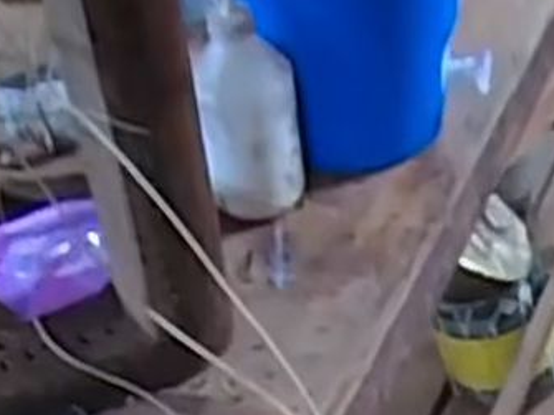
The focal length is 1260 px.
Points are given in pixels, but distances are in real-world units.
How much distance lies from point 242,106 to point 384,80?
0.720 feet

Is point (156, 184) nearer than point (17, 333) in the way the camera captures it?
Yes

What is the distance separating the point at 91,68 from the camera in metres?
0.65

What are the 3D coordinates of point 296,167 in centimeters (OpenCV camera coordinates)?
(1.4, -2.8, 89.3)

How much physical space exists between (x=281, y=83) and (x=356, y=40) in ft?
0.41

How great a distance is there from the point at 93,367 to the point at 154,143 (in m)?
0.17

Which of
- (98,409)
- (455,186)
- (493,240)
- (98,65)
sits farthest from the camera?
(493,240)

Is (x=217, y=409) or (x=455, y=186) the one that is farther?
(x=455, y=186)

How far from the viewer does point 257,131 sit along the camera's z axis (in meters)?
0.86

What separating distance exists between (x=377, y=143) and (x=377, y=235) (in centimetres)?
25.6

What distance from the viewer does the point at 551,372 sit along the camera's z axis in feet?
4.97

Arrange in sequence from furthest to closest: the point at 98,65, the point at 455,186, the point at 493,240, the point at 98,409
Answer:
the point at 493,240 → the point at 455,186 → the point at 98,409 → the point at 98,65

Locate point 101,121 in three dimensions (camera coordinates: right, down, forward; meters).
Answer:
(-0.092, -0.045, 0.665)

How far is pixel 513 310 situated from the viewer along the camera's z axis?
57.28 inches

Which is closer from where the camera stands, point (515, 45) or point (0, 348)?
point (0, 348)

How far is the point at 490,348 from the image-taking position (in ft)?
4.75

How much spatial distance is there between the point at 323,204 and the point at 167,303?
0.20 meters

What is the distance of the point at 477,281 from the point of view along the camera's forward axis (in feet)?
4.72

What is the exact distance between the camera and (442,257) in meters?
0.90

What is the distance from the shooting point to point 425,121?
3.618 feet

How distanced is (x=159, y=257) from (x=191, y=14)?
1.306 feet

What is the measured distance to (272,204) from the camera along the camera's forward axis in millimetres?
909

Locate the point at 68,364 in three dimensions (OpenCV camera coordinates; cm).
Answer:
(-12.9, 9.7, 77.3)
